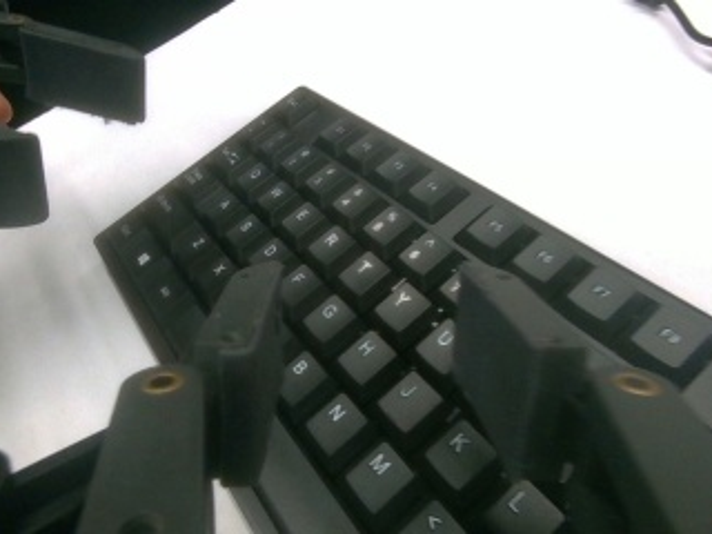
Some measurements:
**Question:** I want the one farther from the camera, the spot at (x=145, y=192) or the letter keys @ (x=325, y=241).
**Answer:** The spot at (x=145, y=192).

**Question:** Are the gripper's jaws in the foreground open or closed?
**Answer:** They are open, with a clear gap between them.

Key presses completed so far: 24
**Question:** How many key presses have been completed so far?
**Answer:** 24 key presses

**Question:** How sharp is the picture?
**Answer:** It is somewhat soft and grainy, though many of the printed letters can still be read.

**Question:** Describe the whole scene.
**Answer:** A black computer keyboard with pale lettering lies at an angle on a white surface. Dark gripper jaws reach in over it from the bottom of the view, and parts of another dark gripper show at the upper left. A bit of black cable is visible in the top right corner.

